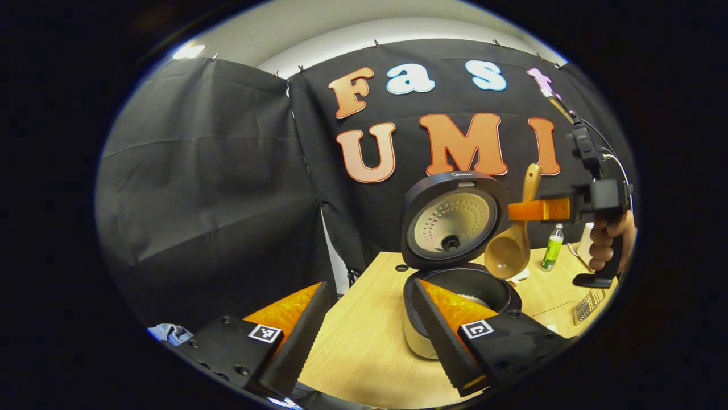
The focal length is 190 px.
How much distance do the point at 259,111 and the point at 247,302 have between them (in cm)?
102.1

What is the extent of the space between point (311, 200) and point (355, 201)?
25.6 centimetres

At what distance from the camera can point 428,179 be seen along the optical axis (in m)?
0.298

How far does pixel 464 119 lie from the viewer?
605mm

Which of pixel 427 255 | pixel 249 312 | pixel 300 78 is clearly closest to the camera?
pixel 427 255

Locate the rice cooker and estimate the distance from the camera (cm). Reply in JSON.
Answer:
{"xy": [455, 273], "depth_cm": 38.2}

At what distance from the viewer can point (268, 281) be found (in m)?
0.677

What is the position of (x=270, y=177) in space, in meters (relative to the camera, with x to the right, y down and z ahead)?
(-0.439, -0.155, 0.768)

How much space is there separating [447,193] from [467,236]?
159 millimetres

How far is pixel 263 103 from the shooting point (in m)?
0.720

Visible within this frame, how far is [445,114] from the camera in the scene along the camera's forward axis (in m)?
0.638

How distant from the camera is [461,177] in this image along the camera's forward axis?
0.265 meters

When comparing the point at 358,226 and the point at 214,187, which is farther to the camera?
the point at 358,226

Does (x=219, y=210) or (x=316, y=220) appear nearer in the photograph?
(x=219, y=210)

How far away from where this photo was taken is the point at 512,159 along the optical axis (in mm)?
555

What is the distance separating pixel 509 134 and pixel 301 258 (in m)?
1.216

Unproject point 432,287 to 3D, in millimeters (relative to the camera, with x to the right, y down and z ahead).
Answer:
(54, 72, 122)

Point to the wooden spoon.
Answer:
(509, 247)

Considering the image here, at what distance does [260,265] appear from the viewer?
0.651 meters

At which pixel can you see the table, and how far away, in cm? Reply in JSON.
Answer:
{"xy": [364, 341], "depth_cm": 32.6}
